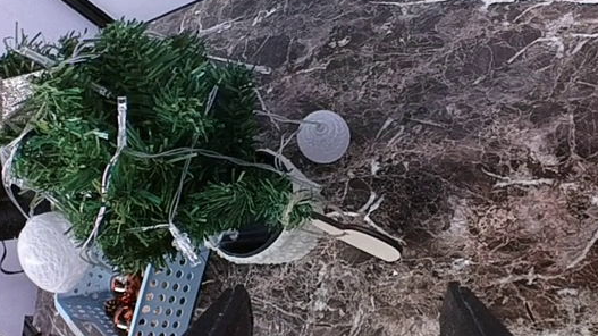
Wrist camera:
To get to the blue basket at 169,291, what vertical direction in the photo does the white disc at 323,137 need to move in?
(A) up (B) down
B
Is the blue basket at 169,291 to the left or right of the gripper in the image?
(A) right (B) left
B
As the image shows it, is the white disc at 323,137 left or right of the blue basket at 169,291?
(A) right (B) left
A
